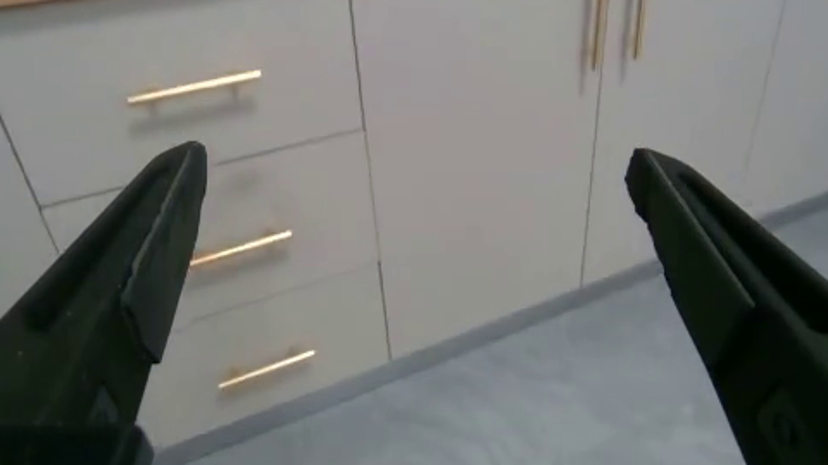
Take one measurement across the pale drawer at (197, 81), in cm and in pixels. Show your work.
Physical size ≈ 41.5 cm
Opposite edges: (0, 111), (355, 58)
Size in the image = √((355 - 0)² + (111 - 58)²) = 359 px
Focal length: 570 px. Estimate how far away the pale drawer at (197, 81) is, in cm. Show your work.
Distance from the camera = focal length · physical size / size in the image = 570 · 41.5 / 359 = 65.9 cm
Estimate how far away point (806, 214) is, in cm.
145.8
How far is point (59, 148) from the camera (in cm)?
64.5
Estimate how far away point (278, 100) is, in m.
0.737
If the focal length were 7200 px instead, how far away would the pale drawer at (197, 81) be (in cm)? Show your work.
Distance from the camera = focal length · physical size / size in the image = 7200 · 41.5 / 359 = 832.3 cm
